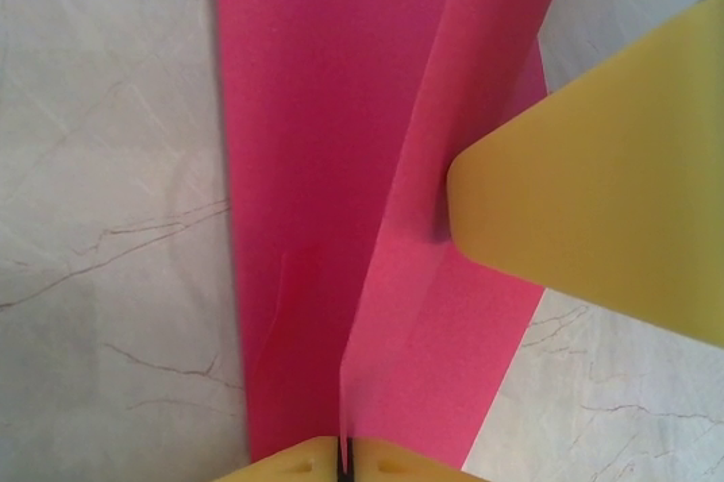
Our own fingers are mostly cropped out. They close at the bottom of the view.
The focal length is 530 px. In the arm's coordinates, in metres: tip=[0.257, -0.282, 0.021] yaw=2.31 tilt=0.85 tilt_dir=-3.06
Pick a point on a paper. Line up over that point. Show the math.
Paper: at (373, 53)
Where the gripper would land: (329, 461)
Gap right in the image ≈ 0.006 m
Gap up in the image ≈ 0.080 m
Image right, in the arm's axes = (cos(yaw), sin(yaw)) = (cos(2.31), sin(2.31)) = (-0.674, 0.739)
Image up, in the arm's axes = (-sin(yaw), cos(yaw)) = (-0.739, -0.674)
Move = gap right · image right + gap up · image up = 0.006 · (-0.674, 0.739) + 0.080 · (-0.739, -0.674) = (-0.063, -0.049) m
Target = tip + move = (0.257, -0.282) + (-0.063, -0.049) = (0.194, -0.331) m
Length of the move = √((-0.063)² + (-0.049)²) = 0.080 m
Lined up to begin with (within 0.02 m)? 0.080 ≥ 0.02, so no
